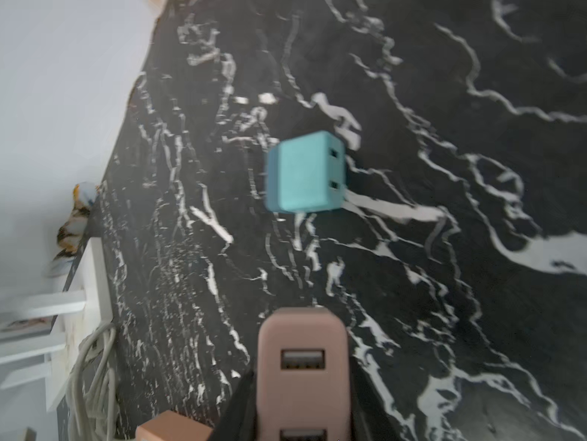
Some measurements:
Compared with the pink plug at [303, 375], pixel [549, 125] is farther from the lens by 3.0 cm.
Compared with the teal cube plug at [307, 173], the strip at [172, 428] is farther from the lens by 9.5 cm.
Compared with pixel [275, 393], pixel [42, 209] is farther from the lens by 44.4 cm.
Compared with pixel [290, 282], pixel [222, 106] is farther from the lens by 7.2 cm.
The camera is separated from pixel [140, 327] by 34.7 cm.
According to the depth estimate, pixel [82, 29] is 36.6 cm from the camera.
